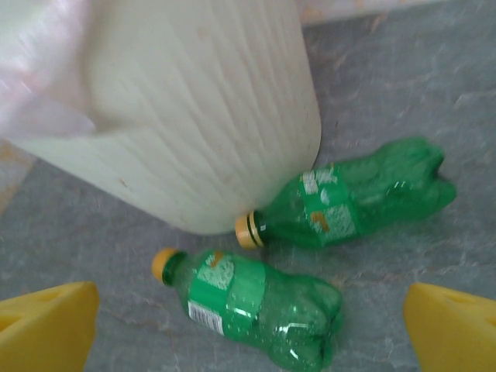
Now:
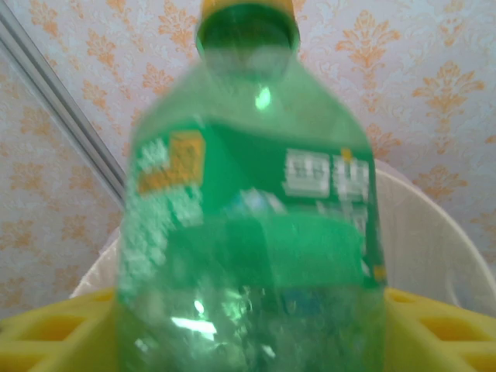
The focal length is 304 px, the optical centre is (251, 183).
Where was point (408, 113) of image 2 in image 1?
out of view
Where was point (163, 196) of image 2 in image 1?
moved
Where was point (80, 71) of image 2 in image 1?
out of view
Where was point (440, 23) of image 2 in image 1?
out of view
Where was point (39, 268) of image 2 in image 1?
out of view
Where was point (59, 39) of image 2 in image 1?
out of view
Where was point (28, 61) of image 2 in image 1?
out of view
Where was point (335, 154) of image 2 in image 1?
moved
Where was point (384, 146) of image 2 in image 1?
out of view
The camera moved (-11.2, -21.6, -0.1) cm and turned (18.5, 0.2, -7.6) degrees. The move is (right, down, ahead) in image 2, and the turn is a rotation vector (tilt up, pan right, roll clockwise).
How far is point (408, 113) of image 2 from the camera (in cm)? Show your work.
Match in image 1: out of view, so can't triangulate
Estimated depth ~ 33.3 cm
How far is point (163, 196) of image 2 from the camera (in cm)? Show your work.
Match in image 1: it moved, so can't triangulate
Estimated depth ~ 5.6 cm
